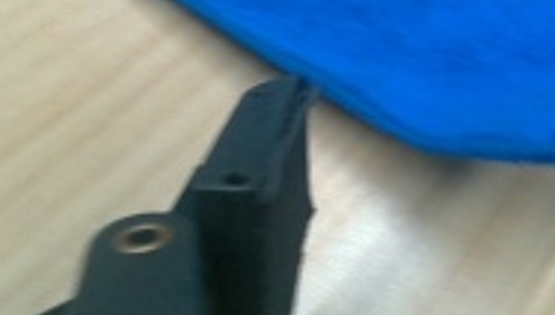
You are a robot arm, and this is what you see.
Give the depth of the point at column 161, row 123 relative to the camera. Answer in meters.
about 0.173 m
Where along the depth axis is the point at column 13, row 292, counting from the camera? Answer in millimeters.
about 154 mm
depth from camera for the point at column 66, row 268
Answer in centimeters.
about 15.6 cm
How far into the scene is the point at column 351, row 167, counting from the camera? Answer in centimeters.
about 16.3 cm
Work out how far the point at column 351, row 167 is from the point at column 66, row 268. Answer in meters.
about 0.069 m
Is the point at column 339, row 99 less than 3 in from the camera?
no
